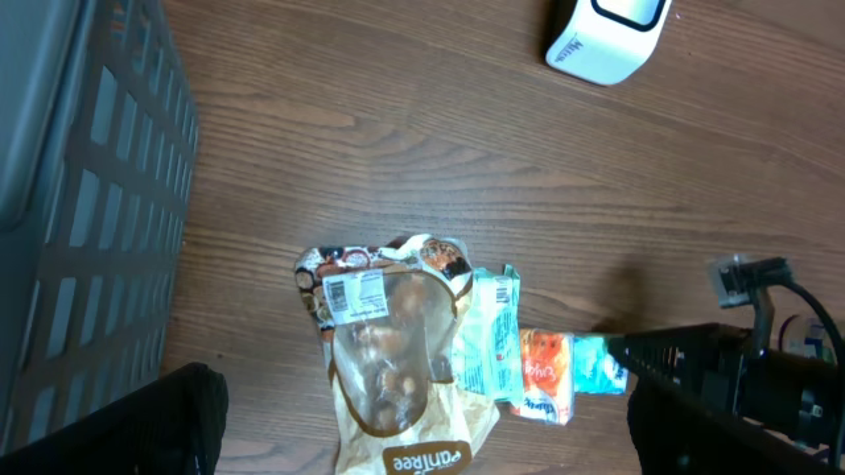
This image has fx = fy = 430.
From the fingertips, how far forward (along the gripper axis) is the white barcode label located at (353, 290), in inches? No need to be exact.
8 inches
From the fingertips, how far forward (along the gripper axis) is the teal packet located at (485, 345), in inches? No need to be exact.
9 inches
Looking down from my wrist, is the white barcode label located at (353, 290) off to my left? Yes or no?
yes
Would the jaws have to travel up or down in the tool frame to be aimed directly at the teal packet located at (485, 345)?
down
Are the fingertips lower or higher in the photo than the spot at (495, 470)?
higher
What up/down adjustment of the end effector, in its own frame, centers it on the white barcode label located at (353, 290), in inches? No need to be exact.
down 4 inches
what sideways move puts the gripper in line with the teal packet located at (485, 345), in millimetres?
right 53 millimetres
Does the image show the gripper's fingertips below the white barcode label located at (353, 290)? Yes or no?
yes
